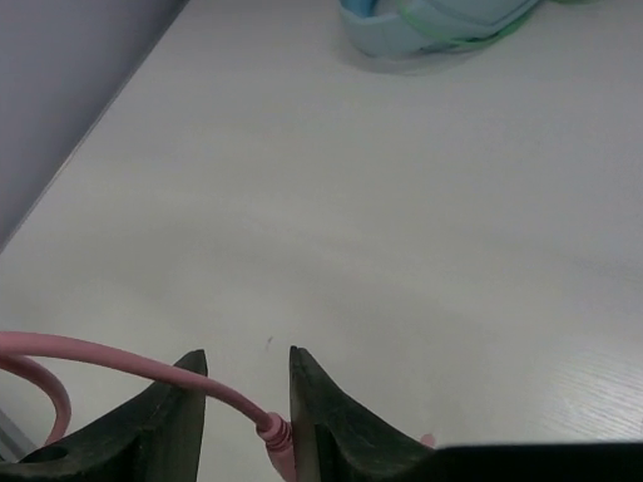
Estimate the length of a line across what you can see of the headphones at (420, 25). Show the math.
Actual span ≈ 15.8 cm
Edges: (344, 25), (518, 25)
Span in the image = 518 - 344 = 174 px
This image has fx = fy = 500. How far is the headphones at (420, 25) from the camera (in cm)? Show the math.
Distance = focal length × actual span / span in the image = 500 × 15.8 / 174 = 45.4 cm
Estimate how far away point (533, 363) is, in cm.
31.6
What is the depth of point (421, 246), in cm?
38.7
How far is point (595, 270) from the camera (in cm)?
32.5
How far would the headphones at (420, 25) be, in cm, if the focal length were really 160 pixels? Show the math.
Distance = focal length × actual span / span in the image = 160 × 15.8 / 174 = 14.5 cm
